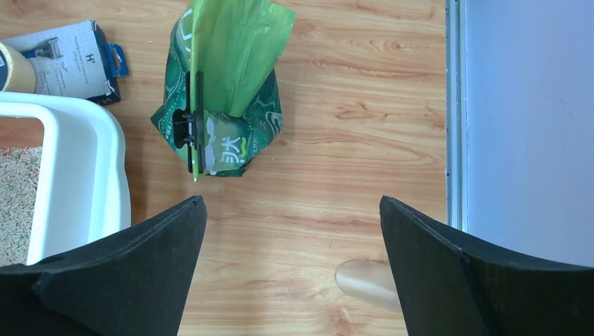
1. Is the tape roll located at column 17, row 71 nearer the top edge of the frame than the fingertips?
yes
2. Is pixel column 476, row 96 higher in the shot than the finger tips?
yes
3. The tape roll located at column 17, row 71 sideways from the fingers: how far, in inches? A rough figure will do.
left 13 in
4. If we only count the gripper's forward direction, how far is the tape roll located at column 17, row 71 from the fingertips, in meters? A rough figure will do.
around 0.24 m
